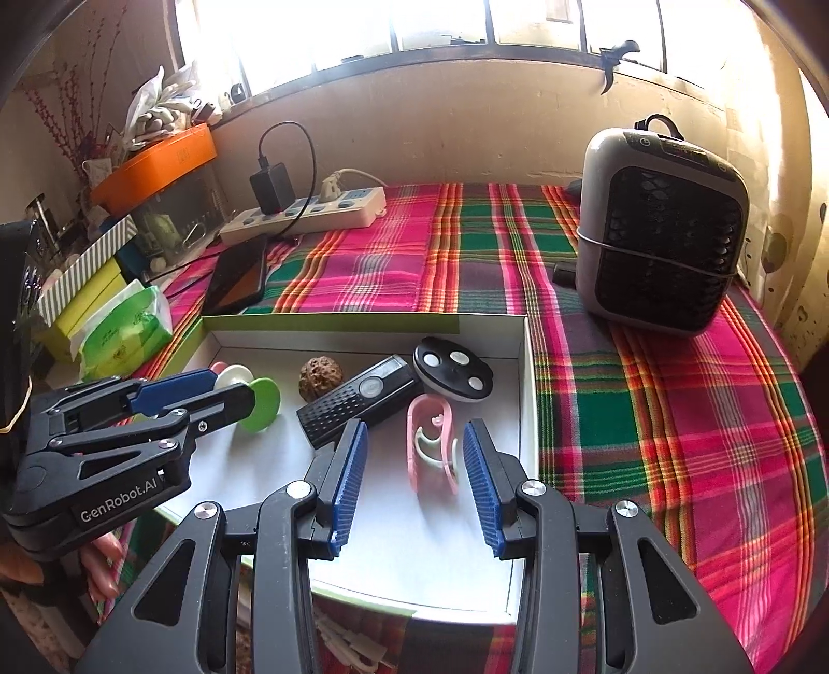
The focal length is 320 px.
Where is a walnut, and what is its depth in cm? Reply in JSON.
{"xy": [320, 375], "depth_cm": 17.2}
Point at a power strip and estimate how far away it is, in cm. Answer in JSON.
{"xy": [355, 209], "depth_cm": 34.1}
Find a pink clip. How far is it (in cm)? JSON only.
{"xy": [430, 412], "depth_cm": 15.5}
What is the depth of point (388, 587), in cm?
11.1
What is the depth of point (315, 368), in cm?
17.5
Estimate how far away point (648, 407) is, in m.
0.15
